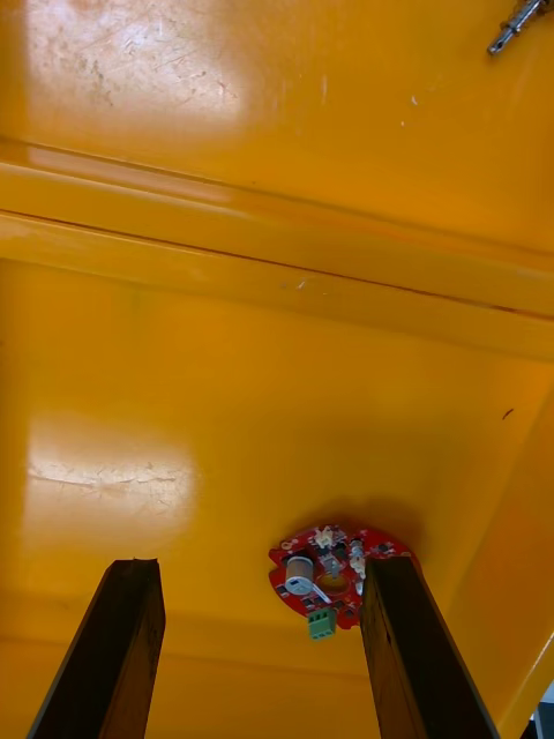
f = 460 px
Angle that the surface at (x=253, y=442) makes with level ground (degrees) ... 0°
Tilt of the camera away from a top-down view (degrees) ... 22°
